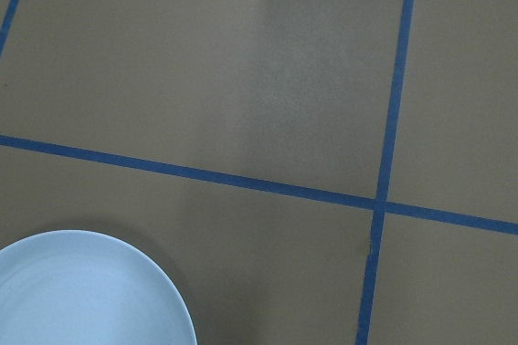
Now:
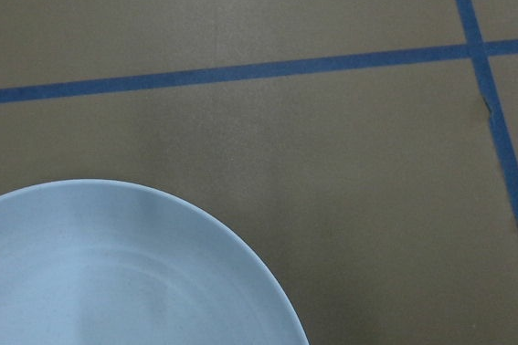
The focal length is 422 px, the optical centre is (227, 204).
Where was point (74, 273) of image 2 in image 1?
[90, 280]
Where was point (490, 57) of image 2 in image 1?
[386, 213]
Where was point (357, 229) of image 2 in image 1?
[261, 301]
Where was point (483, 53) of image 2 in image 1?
[383, 209]
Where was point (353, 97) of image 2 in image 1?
[287, 215]
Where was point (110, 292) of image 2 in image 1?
[107, 297]
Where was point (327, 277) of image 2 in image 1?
[233, 325]
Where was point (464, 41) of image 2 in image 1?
[374, 197]
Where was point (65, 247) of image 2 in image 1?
[88, 264]
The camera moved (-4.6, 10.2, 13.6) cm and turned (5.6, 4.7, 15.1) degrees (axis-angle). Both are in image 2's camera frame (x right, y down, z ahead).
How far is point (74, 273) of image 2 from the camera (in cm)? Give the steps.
In image 1: (90, 280)
Lens distortion: small
Corrected for the turn = (90, 280) rotated by (-5.6, -4.7, -15.1) degrees = (78, 366)
Disparity in y = 366 - 273 = 93 px
Pixels from centre = 366 - 204 = 162 px
Depth = (focal length * move down - pixels from centre * move ahead) / disparity = (422 * 10.2 - 162 * 13.6) / 93 = (4304.4 - 2203.2) / 93 = 2101.2 / 93 = 22.6 cm
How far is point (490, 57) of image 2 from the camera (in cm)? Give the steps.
In image 1: (386, 213)
Lens distortion: small
Corrected for the turn = (386, 213) rotated by (-5.6, -4.7, -15.1) degrees = (350, 217)
Disparity in y = 217 - 57 = 160 px
Pixels from centre = 217 - 204 = 13 px
Depth = (focal length * move down - pixels from centre * move ahead) / disparity = (422 * 10.2 - 13 * 13.6) / 160 = (4304.4 - 176.8) / 160 = 4127.6 / 160 = 25.8 cm
